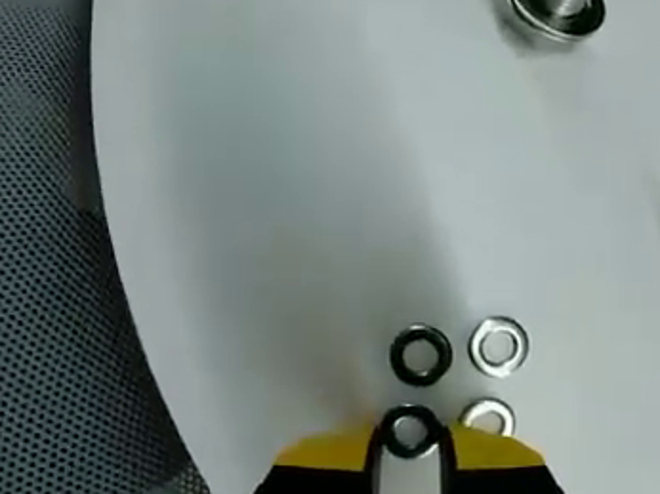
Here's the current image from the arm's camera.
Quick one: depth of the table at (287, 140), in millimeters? 131 millimeters.
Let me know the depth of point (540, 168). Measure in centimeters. 11.7 centimeters.
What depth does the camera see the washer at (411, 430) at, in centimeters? 12.0 centimeters.
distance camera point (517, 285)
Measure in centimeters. 11.7 centimeters.
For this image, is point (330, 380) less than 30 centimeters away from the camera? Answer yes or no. Yes.
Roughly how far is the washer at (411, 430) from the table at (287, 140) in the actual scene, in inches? 4.1 inches.
